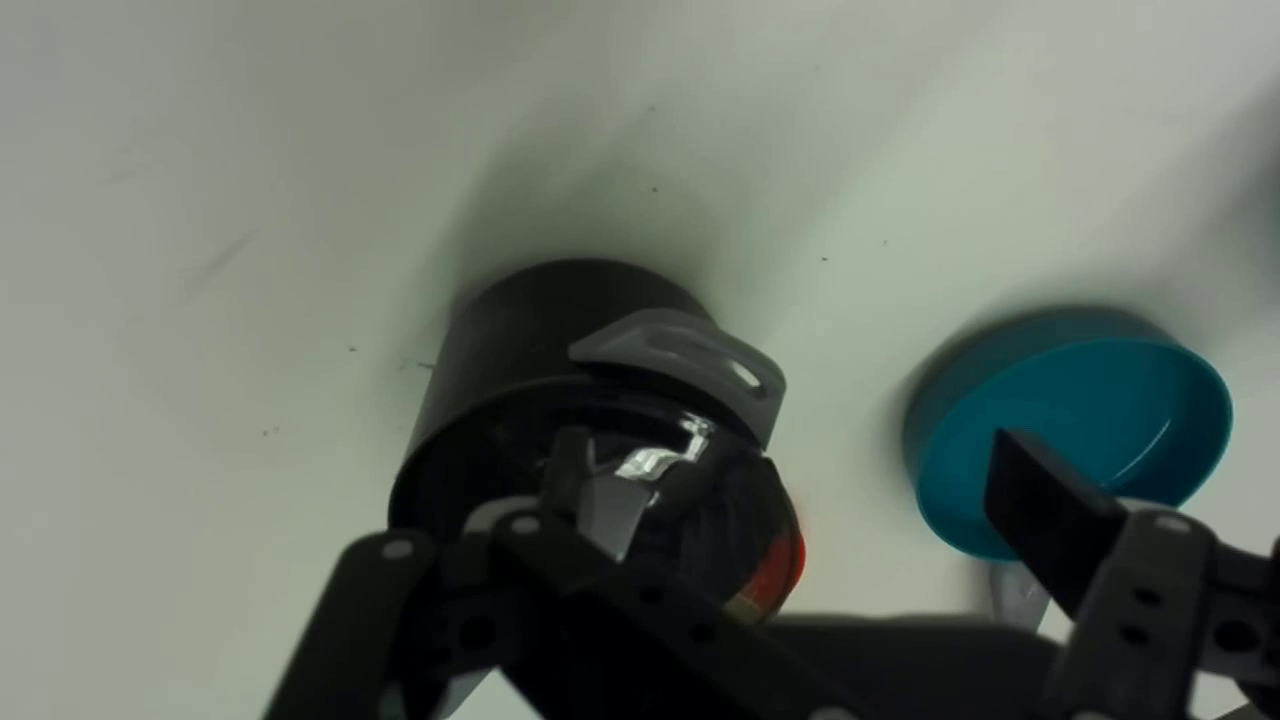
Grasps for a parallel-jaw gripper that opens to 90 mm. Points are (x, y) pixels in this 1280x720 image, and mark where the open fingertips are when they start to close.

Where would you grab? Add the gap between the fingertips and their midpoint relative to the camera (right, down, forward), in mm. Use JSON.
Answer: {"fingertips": [[950, 325], [1052, 457]], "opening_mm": 88, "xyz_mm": [145, 13, 294]}

